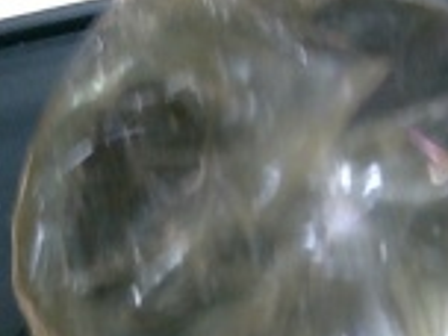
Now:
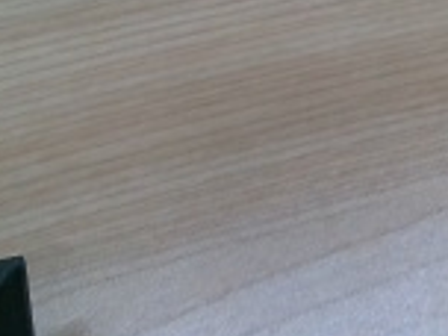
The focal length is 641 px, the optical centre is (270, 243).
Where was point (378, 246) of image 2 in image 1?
out of view
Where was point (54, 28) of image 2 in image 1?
out of view
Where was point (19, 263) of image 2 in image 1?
on the gripper
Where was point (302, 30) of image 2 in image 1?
out of view
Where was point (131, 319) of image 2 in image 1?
out of view
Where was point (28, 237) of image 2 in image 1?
out of view
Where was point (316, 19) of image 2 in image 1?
out of view
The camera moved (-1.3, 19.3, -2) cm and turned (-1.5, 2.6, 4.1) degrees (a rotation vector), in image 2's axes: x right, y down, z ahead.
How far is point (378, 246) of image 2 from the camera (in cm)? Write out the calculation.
Same point in image 1: out of view, so can't triangulate
Depth ~ 10.8 cm
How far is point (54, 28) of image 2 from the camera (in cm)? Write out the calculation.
Same point in image 1: out of view, so can't triangulate
Depth ~ 13.1 cm
